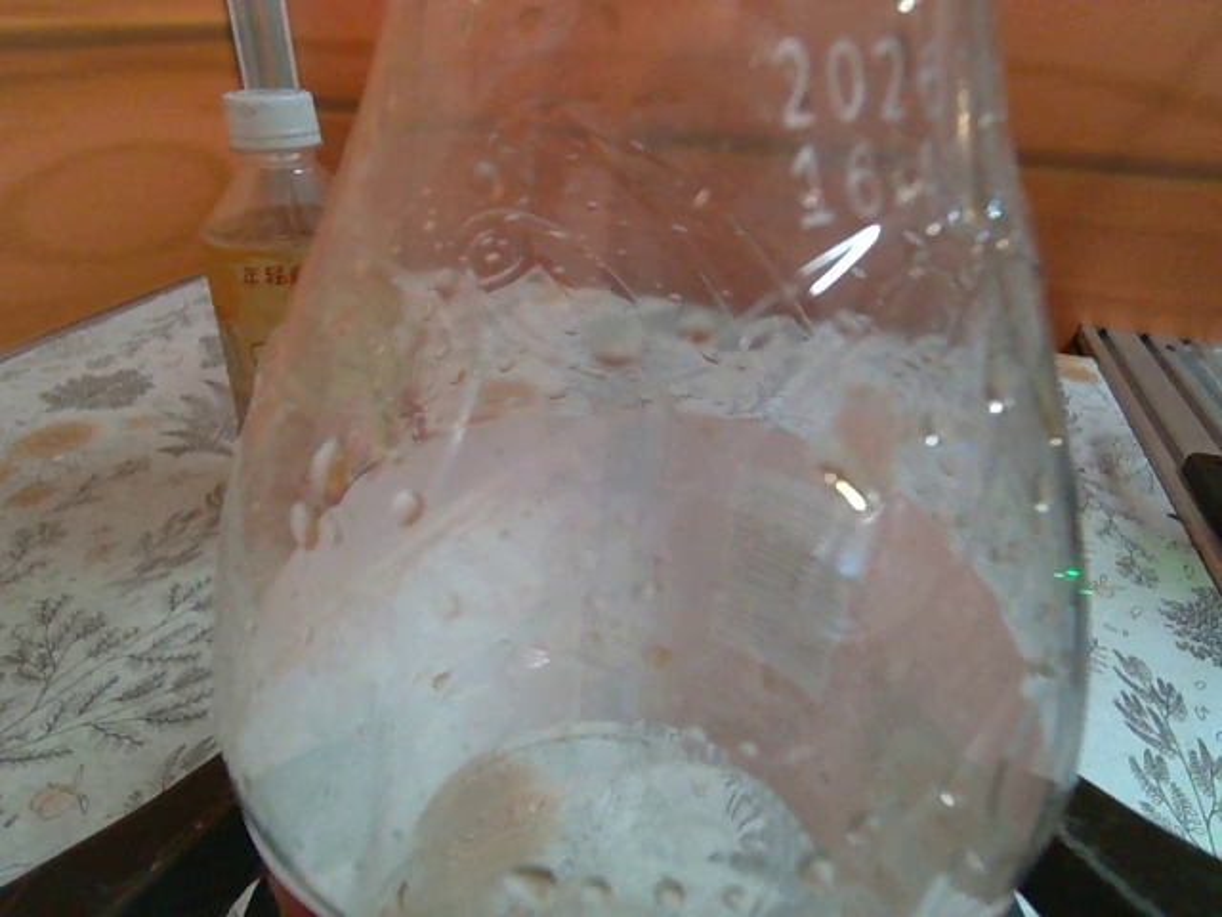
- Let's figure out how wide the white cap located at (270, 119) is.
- 0.8 inches.
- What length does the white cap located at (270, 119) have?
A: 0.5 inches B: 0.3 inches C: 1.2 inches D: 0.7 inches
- C
